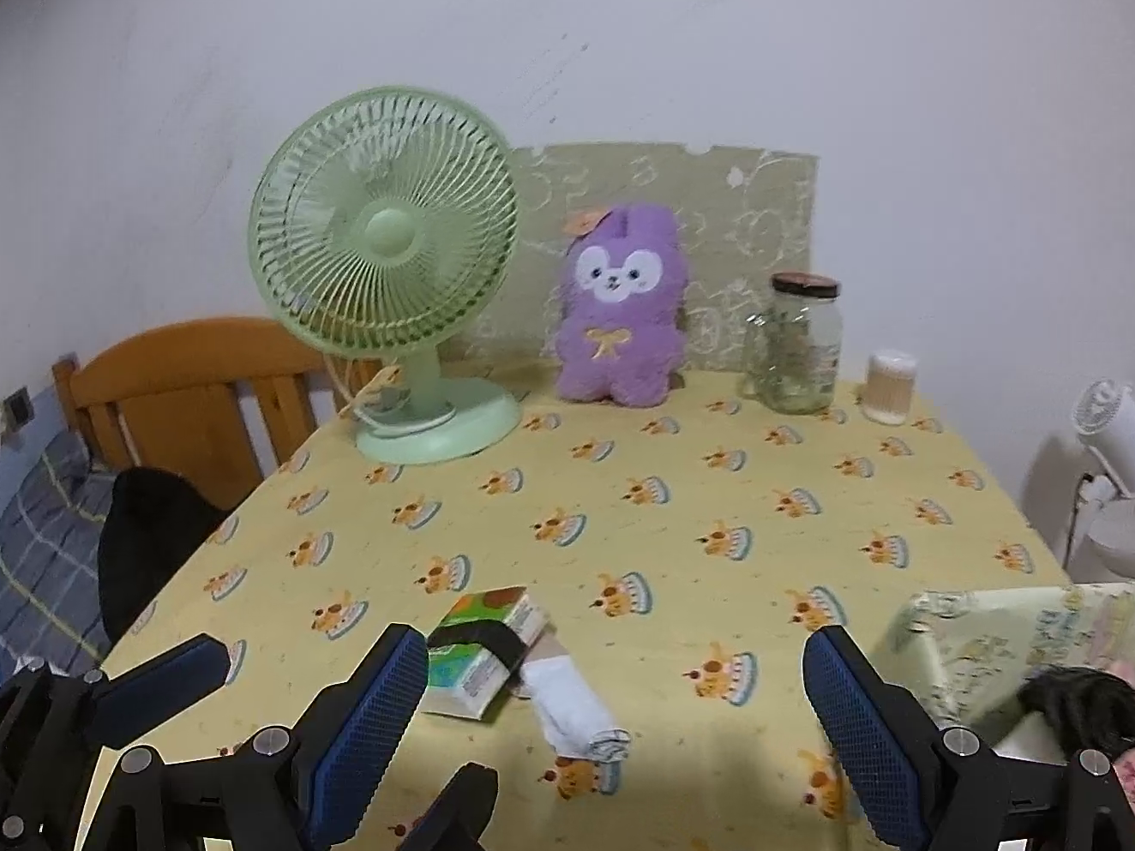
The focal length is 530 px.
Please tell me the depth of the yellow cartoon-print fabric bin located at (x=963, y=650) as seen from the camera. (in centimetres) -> ~17.3 cm
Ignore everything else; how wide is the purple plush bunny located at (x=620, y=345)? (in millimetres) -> ~123 mm
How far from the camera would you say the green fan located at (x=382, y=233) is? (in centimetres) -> ~31.5 cm
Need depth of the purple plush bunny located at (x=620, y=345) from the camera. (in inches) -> ~20.8 in
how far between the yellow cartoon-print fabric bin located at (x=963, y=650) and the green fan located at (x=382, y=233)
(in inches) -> ~16.4 in
